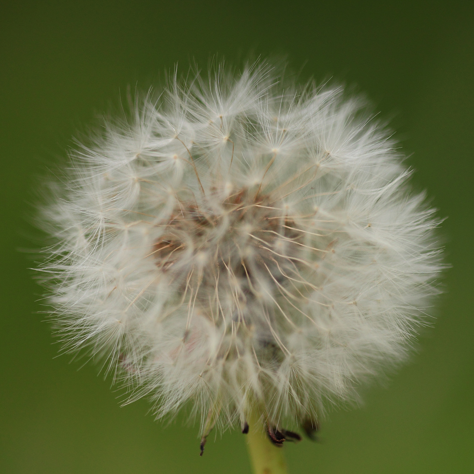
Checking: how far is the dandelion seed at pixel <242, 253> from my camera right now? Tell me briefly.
Estimated at 76 millimeters.
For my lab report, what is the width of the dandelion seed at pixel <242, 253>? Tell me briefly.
The dandelion seed at pixel <242, 253>: about 44 millimeters.
